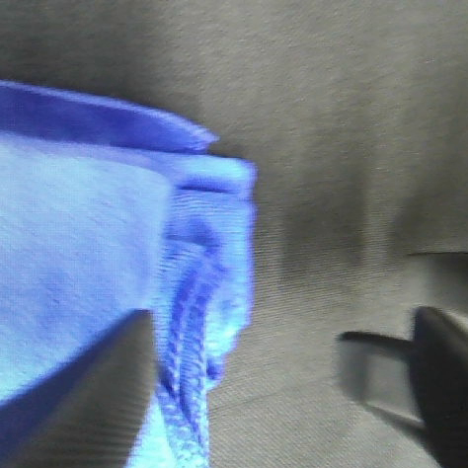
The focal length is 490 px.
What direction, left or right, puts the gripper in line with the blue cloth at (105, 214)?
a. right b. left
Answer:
b
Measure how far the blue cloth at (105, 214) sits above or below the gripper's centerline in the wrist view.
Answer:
0.9 centimeters up
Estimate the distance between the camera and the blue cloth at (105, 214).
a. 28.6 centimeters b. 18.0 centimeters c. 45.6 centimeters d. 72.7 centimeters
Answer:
b
